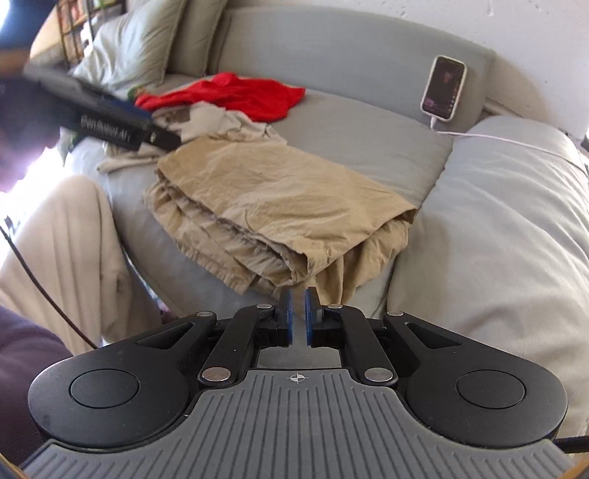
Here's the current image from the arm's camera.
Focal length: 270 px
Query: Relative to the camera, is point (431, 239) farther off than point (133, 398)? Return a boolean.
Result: true
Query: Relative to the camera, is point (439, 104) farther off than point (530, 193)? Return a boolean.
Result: true
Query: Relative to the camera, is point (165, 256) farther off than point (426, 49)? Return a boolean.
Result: false
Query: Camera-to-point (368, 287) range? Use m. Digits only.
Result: 0.29
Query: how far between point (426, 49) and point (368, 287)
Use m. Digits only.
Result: 0.61
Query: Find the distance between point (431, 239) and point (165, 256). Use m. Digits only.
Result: 0.33
